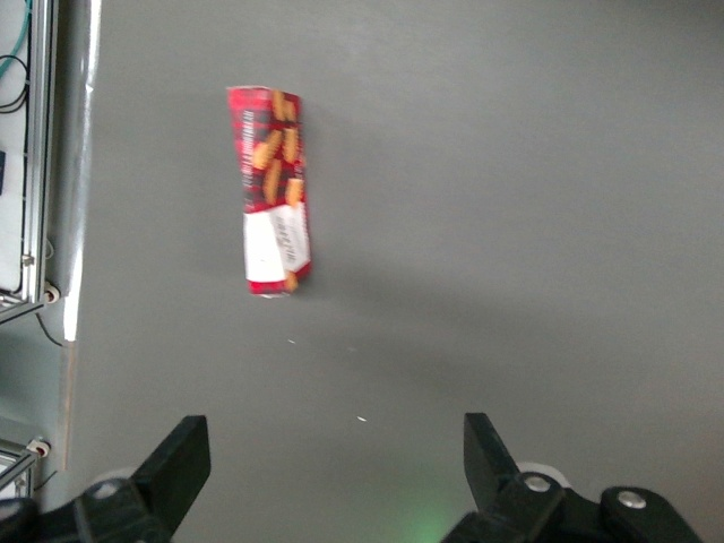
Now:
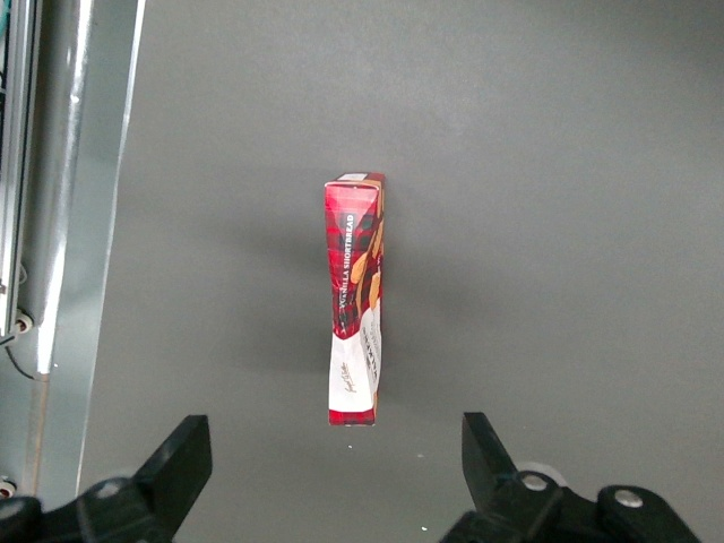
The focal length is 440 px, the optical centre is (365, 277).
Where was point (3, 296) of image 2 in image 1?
[32, 267]
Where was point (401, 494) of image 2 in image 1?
[338, 385]
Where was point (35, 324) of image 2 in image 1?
[62, 294]
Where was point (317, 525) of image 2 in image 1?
[269, 415]
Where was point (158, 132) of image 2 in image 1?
[119, 71]
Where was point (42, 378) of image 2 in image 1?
[69, 345]
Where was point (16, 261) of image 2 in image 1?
[43, 236]
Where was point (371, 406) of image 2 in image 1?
[284, 278]
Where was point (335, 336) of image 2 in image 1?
[244, 213]
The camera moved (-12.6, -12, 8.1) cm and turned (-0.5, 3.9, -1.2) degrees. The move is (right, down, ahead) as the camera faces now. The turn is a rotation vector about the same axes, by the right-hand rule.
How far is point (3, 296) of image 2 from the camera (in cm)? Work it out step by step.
Same point in image 1: (32, 267)
Lens distortion: small
With the camera's turn undone = (32, 267) rotated by (0.5, -3.9, 1.2) degrees = (-18, 255)
Parallax in y = 255 − 296 = -41 px
Pixels from centre = 255 − 277 = -22 px
Depth = (focal length × move down − pixels from centre × move ahead) / parallax = (440 × (-12) − (-22) × 8.1) / (-41) = (-5280 − (-178.2)) / (-41) = -5101.8 / (-41) = 124.4 cm
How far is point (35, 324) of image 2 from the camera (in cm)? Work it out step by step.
Same point in image 1: (62, 294)
Lens distortion: small
With the camera's turn undone = (62, 294) rotated by (0.5, -3.9, 1.2) degrees = (15, 284)
Parallax in y = 284 − 324 = -40 px
Pixels from centre = 284 − 277 = 7 px
Depth = (focal length × move down − pixels from centre × move ahead) / parallax = (440 × (-12) − 7 × 8.1) / (-40) = (-5280 − 56.7) / (-40) = -5336.7 / (-40) = 133.4 cm
